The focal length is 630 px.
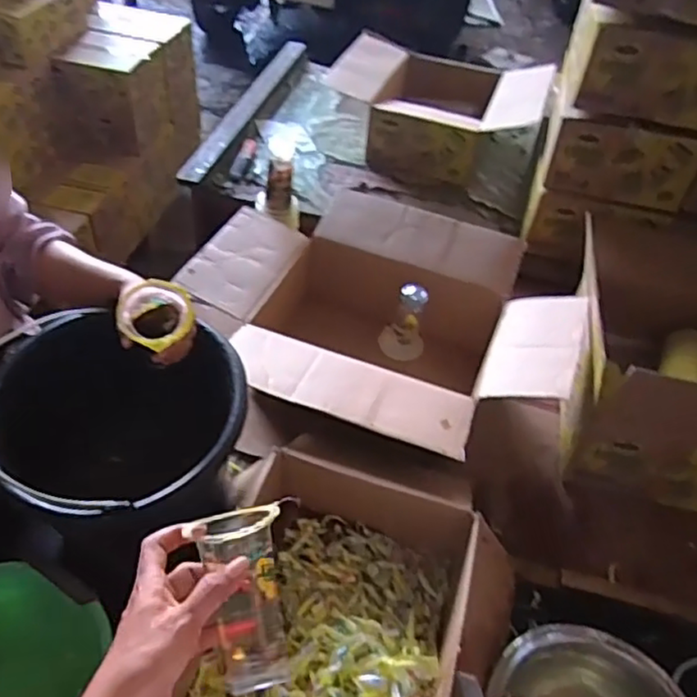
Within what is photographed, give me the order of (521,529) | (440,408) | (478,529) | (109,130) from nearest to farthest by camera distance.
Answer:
1. (478,529)
2. (440,408)
3. (521,529)
4. (109,130)

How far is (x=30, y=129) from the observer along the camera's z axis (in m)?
1.69

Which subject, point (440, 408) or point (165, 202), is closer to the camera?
point (440, 408)

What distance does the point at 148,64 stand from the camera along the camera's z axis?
1807 millimetres

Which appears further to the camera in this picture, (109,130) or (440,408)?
(109,130)

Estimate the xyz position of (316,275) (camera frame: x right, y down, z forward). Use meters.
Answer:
(-0.054, -0.120, 1.047)

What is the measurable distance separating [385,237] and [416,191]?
32.8 centimetres

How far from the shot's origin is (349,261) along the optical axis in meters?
1.04

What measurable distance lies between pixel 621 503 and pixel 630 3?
2.259 ft

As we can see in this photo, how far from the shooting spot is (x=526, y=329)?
0.90 meters

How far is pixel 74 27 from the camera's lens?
5.935 ft

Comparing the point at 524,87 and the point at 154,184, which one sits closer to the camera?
the point at 524,87

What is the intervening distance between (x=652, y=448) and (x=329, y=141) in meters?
0.94

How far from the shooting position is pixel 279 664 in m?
0.45

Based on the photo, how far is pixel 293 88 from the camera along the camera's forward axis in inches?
61.98

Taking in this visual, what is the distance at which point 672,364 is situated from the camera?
3.191 ft

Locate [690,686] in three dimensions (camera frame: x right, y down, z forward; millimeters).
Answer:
(391, 386, 721)

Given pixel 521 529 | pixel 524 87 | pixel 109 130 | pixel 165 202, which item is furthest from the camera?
pixel 165 202

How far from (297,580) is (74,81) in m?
1.56

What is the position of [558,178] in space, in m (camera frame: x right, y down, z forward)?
(0.361, -0.293, 1.088)

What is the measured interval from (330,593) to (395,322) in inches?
17.64

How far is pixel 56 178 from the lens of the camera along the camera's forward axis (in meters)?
1.77

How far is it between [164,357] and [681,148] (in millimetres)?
860
